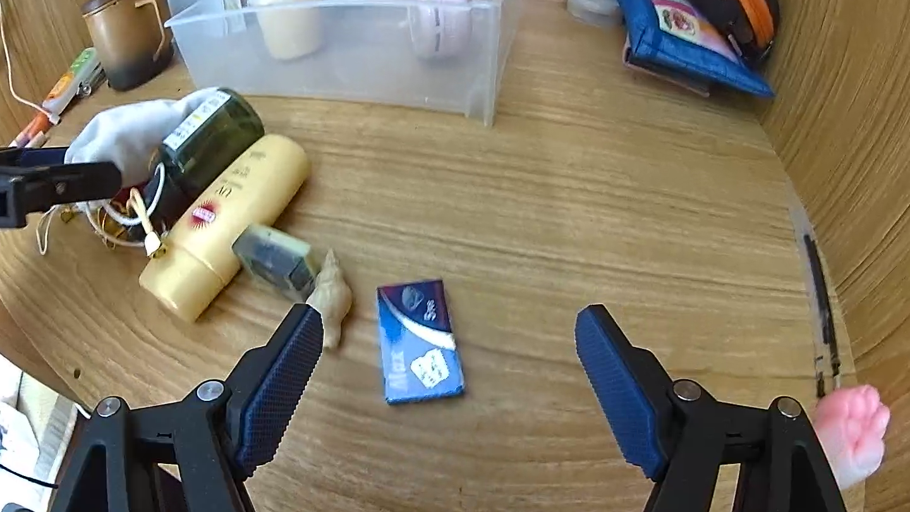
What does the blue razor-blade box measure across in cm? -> Close to 2.6 cm.
